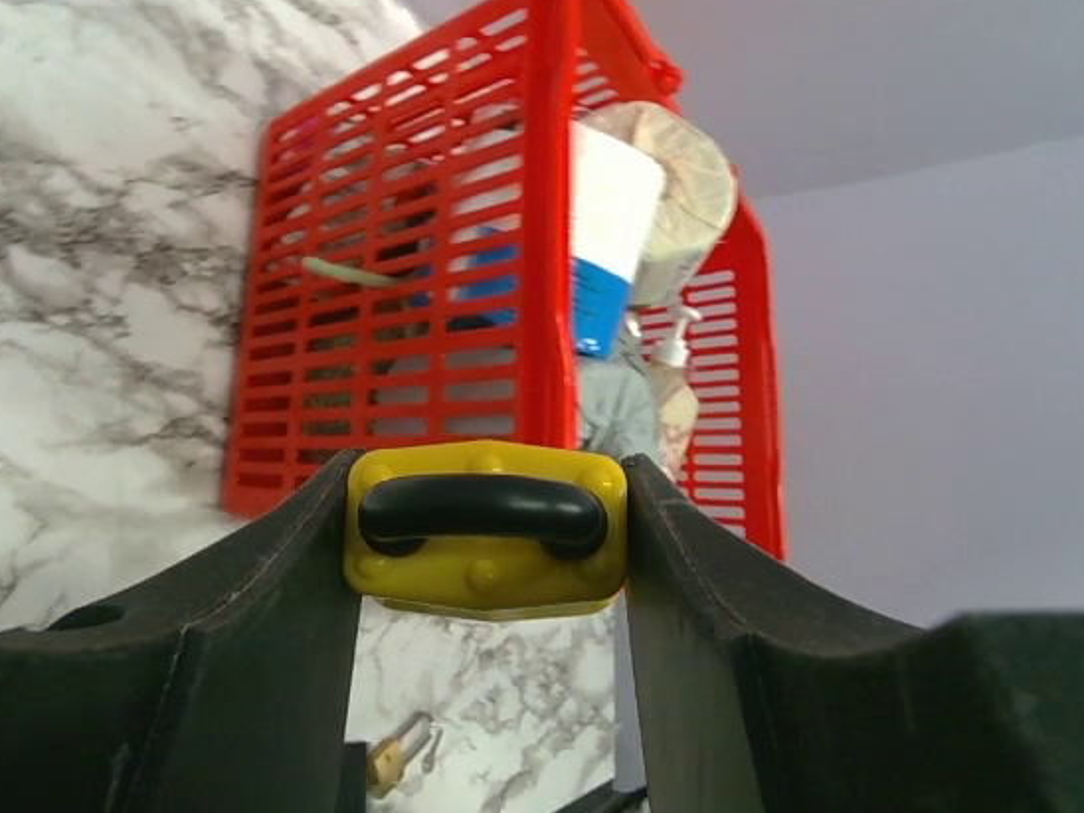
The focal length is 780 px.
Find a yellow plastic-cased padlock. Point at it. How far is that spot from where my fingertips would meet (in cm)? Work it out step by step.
Where the fingertips would meet: at (496, 461), depth ≈ 14.9 cm
Yellow plastic-cased padlock: at (465, 576), depth ≈ 12.1 cm
Forward = object depth - fingertip depth = 12.1 - 14.9 = -2.8 cm
Right of the fingertips ≈ -0.4 cm
Down from the fingertips ≈ 1.5 cm
Total distance = √(forward² + right² + down²) = √((-2.8)² + (-0.4)² + 1.5²) = 3.2 cm
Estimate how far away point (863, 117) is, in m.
0.838
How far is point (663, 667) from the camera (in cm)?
9.1
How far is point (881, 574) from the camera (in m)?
0.854
